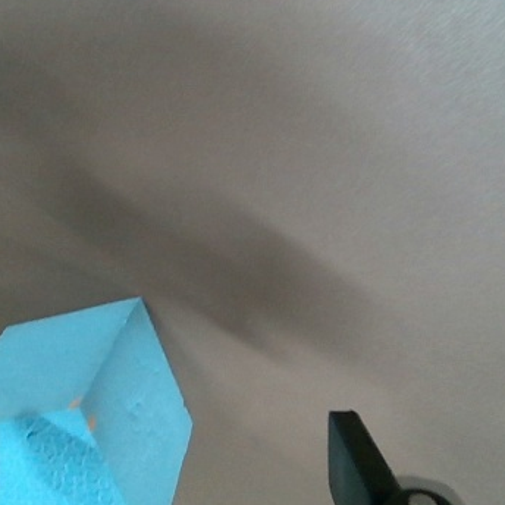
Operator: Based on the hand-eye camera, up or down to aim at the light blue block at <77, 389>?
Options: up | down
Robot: up
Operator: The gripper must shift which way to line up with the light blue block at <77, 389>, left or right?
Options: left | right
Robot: left
